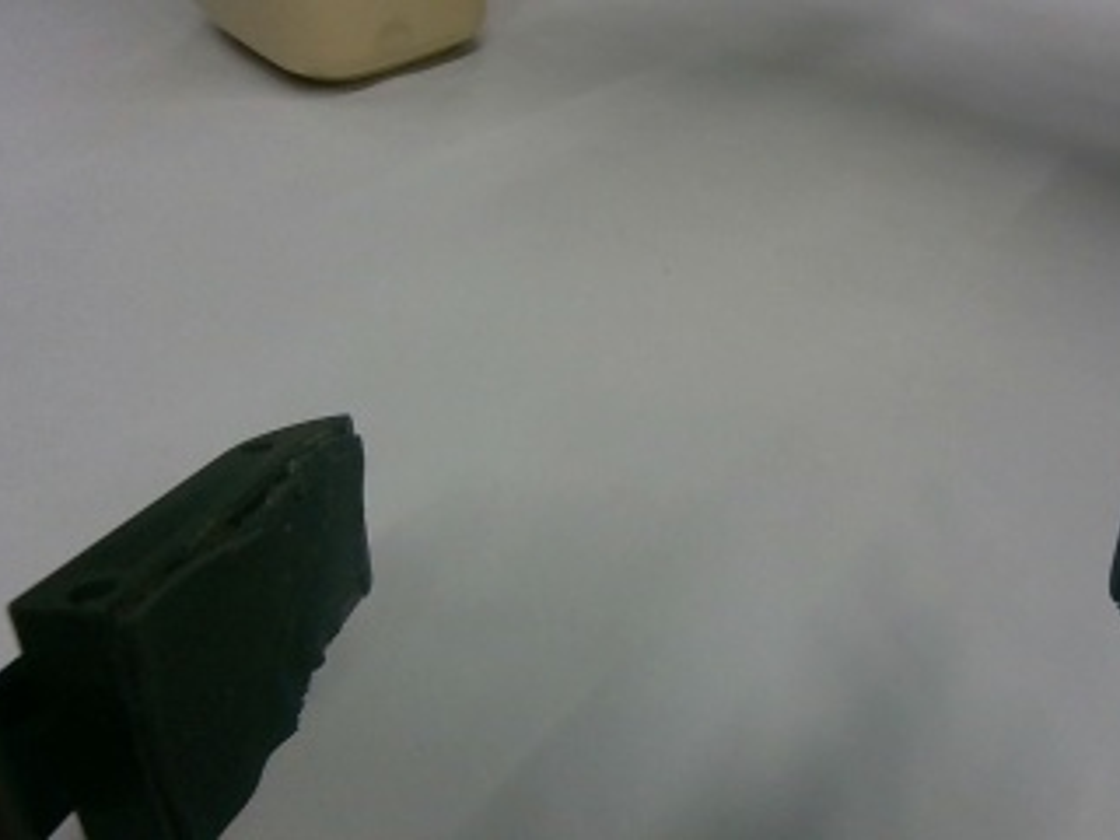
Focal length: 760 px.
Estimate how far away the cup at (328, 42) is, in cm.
24.7
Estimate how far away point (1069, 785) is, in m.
0.136
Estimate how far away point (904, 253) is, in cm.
23.4
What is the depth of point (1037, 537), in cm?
17.1
